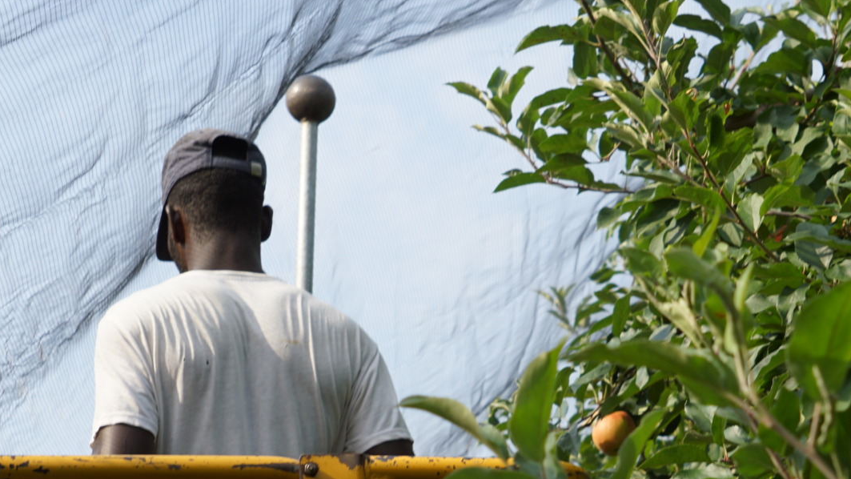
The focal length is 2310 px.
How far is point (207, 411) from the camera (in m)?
2.940
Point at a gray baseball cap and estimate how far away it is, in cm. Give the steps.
Pixel: (200, 161)
Edges: (156, 228), (242, 136)
Size in the image = √((242 - 156)² + (228 - 136)²) = 126 px
Physical size ≈ 17.6 cm
Depth = focal length · physical size / size in the image = 2310 · 17.6 / 126 = 322.7 cm
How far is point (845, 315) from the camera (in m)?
1.657
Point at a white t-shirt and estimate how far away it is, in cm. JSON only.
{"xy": [234, 407], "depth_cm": 294.7}
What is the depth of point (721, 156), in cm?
253.1
